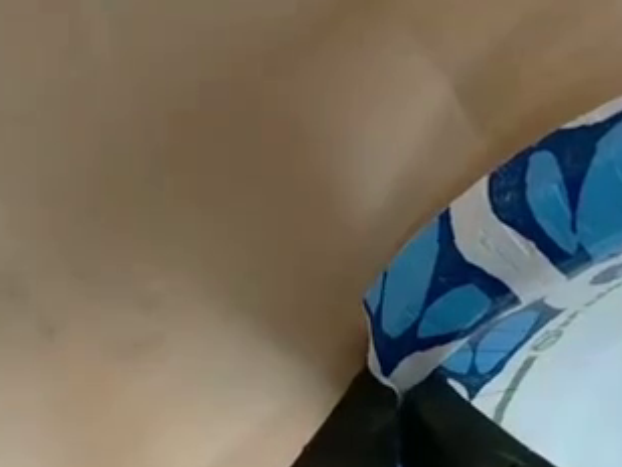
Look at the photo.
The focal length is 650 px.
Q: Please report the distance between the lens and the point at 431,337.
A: Approximately 0.089m.
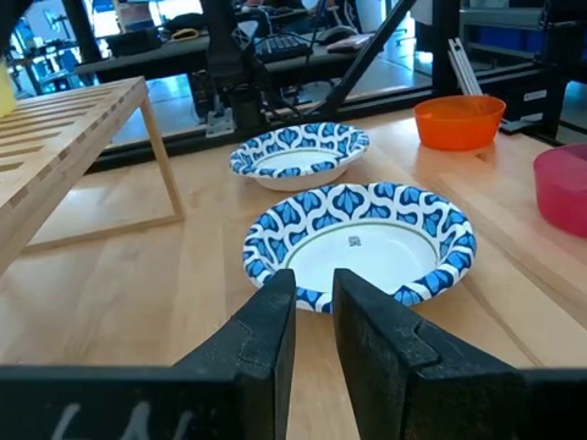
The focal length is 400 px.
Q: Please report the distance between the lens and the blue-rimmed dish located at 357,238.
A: Approximately 0.380m.
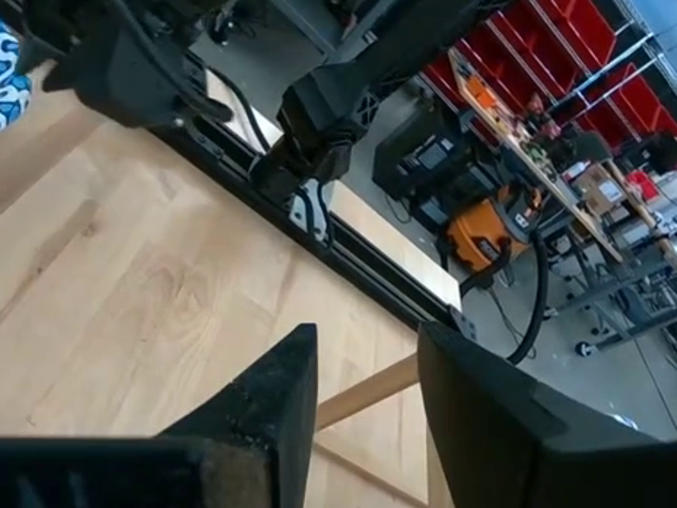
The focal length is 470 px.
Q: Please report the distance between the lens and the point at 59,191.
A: Approximately 0.371m.
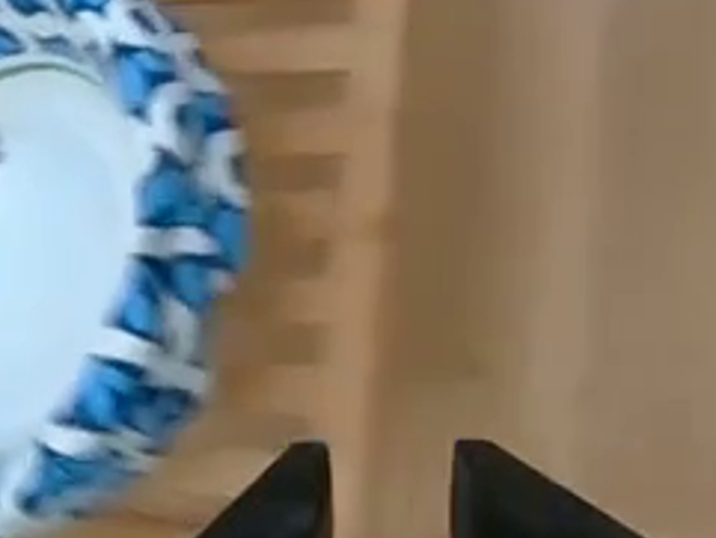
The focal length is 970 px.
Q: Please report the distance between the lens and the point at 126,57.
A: Approximately 0.270m.
